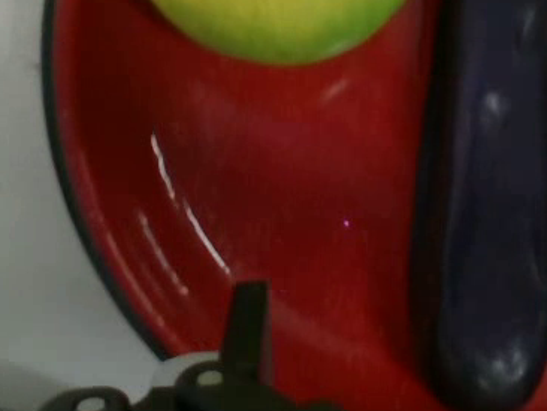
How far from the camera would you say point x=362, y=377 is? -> 0.263 metres
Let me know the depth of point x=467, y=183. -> 0.239 metres
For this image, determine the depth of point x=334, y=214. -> 0.270 metres
